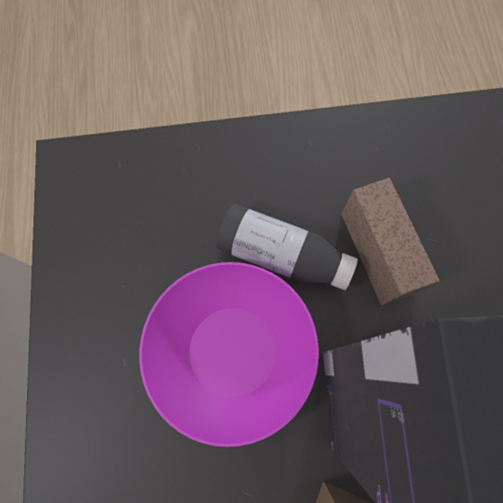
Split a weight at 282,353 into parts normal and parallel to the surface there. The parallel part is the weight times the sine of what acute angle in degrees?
around 45°
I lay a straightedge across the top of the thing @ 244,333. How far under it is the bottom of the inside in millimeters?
around 42 mm
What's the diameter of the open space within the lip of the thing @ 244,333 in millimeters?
around 139 mm
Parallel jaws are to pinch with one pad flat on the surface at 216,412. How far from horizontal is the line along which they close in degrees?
around 42°
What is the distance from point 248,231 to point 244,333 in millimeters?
around 93 mm
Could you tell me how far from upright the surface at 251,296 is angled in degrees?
around 42°
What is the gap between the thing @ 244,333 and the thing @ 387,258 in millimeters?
around 71 mm
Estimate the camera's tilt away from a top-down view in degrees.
around 16°
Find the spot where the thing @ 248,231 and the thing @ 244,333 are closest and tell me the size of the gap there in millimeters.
around 14 mm
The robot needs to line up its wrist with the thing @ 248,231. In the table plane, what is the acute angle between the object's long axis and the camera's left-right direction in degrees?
around 22°
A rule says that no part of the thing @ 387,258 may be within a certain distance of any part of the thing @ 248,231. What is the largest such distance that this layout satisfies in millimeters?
around 11 mm
